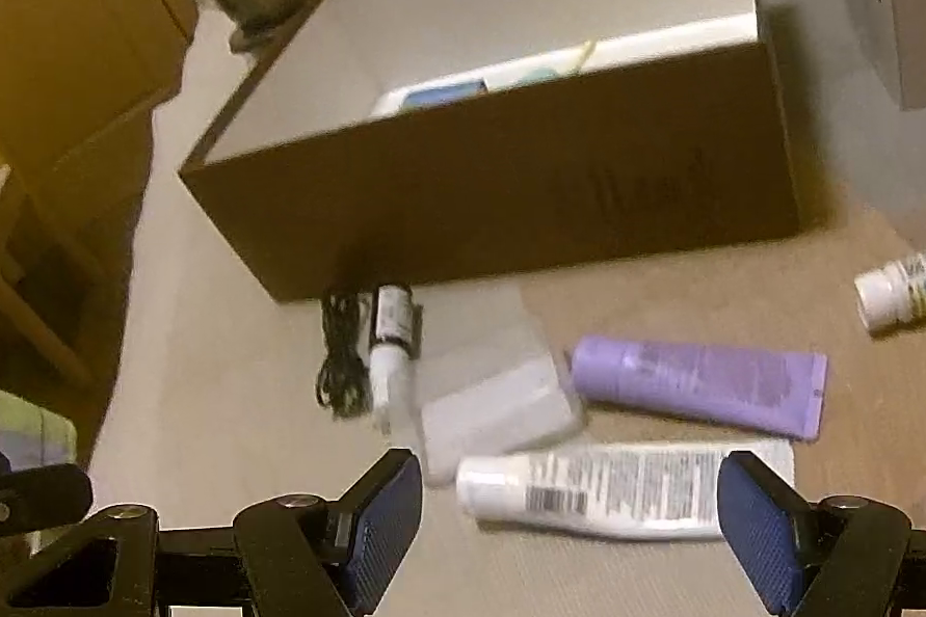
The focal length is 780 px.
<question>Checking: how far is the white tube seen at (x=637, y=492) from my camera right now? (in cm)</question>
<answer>about 30.8cm</answer>
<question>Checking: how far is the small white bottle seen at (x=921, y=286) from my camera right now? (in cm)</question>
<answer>about 31.6cm</answer>
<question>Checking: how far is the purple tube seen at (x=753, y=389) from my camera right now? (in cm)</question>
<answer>about 32.3cm</answer>
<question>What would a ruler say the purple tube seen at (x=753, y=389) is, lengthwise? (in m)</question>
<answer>about 0.112m</answer>
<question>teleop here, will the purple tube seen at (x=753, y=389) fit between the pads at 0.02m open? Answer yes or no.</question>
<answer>no</answer>
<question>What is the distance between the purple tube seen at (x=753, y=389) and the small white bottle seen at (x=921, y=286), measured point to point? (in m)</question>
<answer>about 0.087m</answer>
